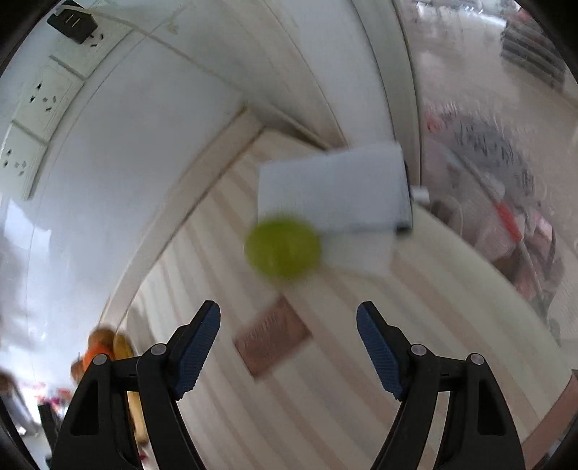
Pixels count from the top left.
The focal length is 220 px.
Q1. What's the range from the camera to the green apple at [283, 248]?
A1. About 162mm.

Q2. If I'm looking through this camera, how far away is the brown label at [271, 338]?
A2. Looks like 167mm.

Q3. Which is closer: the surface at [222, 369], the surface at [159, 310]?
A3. I'd say the surface at [222, 369].

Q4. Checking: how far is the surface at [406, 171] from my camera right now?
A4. Approximately 138mm.

